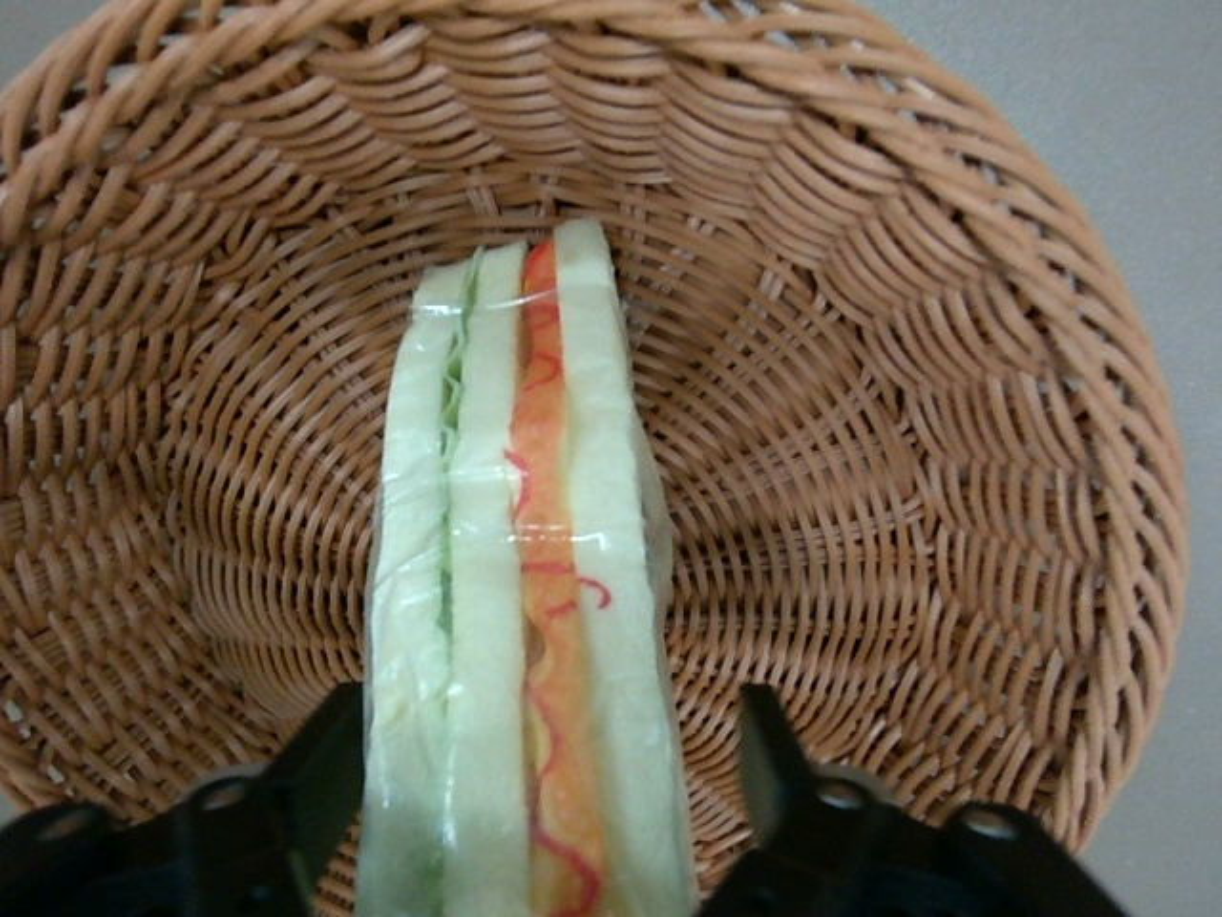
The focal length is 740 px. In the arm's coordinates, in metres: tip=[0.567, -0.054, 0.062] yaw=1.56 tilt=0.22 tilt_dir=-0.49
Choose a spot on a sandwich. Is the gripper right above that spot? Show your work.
Sandwich: pixel (526, 633)
Where the gripper would land: (590, 590)
Gap right in the picture ≈ 0.001 m
Gap up in the picture ≈ 0.038 m, ignoring height (the point only appears below the landing spot because of the viewpoint)
Picture right, in the arm's axes = (cos(yaw), sin(yaw)) = (cos(1.56), sin(1.56)) = (0.011, 1.000)
Picture up, in the arm's axes = (-sin(yaw), cos(yaw)) = (-1.000, 0.011)
Move = gap right * picture right + gap up * picture up = 0.001 * (0.011, 1.000) + 0.038 * (-1.000, 0.011) = (-0.038, 0.001) m
Goal = tip + move = (0.567, -0.054) + (-0.038, 0.001) = (0.529, -0.053) m
Length of the move = sqrt((-0.038)^2 + 0.001^2) = 0.038 m
Lined up (within 0.02 m)? 0.038 >= 0.02, so no
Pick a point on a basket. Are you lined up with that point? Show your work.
Basket: pixel (917, 383)
Where the gripper would land: (590, 590)
Gap right in the picture ≈ 0.080 m
Gap up in the picture ≈ 0.063 m
Picture right, in the arm's axes = (cos(yaw), sin(yaw)) = (cos(1.56), sin(1.56)) = (0.011, 1.000)
Picture up, in the arm's axes = (-sin(yaw), cos(yaw)) = (-1.000, 0.011)
Move = gap right * picture right + gap up * picture up = 0.080 * (0.011, 1.000) + 0.063 * (-1.000, 0.011) = (-0.062, 0.081) m
Goal = tip + move = (0.567, -0.054) + (-0.062, 0.081) = (0.505, 0.027) m
Length of the move = sqrt((-0.062)^2 + 0.081^2) = 0.102 m
Lined up (within 0.02 m)? 0.102 >= 0.02, so no
